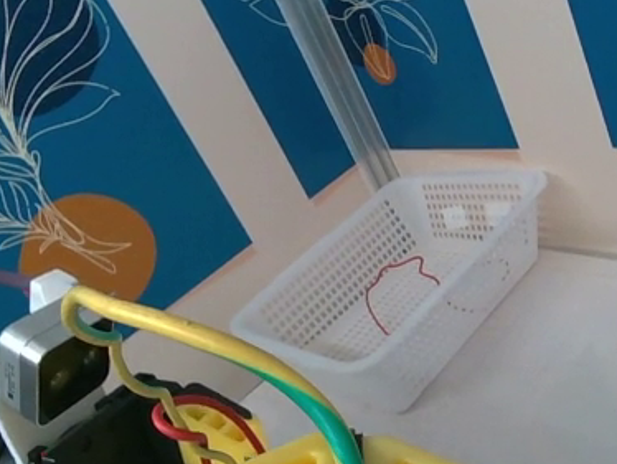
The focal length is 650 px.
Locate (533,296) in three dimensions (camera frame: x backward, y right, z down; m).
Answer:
(-0.715, 0.254, 0.072)

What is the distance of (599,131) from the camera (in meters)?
0.652

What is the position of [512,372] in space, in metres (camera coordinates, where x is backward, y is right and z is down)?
(-0.629, 0.202, 0.139)

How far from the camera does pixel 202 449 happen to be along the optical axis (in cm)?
29.9

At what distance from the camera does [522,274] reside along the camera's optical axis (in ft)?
2.438

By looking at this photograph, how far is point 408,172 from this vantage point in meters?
0.963

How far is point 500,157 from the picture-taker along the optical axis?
0.790 meters

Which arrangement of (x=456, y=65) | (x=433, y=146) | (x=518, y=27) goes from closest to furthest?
(x=518, y=27), (x=456, y=65), (x=433, y=146)

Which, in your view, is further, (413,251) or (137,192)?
(413,251)

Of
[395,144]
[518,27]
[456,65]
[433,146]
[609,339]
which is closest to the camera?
[609,339]

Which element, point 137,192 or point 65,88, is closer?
point 65,88

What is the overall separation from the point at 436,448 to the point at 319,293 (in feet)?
0.942

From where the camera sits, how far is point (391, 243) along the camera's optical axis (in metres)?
0.896

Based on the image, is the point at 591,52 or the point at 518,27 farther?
the point at 518,27

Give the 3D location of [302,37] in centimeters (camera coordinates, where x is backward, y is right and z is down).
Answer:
(-90.0, -0.7, -26.9)

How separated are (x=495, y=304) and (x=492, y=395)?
0.438ft

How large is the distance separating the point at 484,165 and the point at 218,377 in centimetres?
44.9

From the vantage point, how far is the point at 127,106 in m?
0.796

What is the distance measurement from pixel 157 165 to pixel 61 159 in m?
0.112

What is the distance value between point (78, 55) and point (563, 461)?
0.661 m

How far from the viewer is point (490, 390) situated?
62.3 centimetres

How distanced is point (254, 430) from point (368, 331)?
1.649ft

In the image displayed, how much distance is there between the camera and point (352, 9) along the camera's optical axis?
84.1 cm
